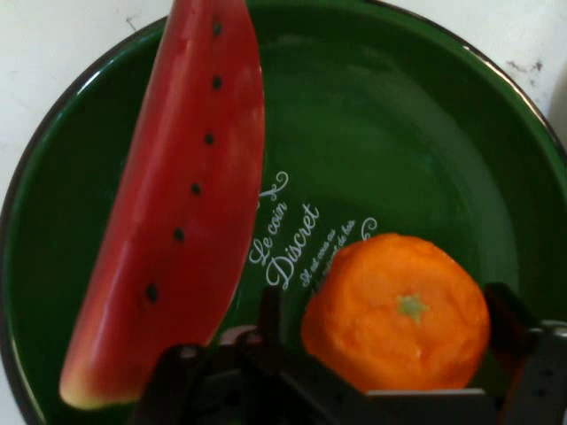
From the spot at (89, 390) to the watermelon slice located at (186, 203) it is 2.5 inches.
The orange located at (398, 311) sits 6.9 inches from the camera.
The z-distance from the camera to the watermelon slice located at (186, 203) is 6.9 inches.
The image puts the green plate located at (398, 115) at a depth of 9.5 inches.
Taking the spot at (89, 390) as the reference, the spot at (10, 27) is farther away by 4.8 inches.
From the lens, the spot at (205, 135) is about 7.3 inches away.
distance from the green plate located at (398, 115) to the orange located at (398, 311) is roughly 4.0 inches
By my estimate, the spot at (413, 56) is 9.2 inches from the camera.
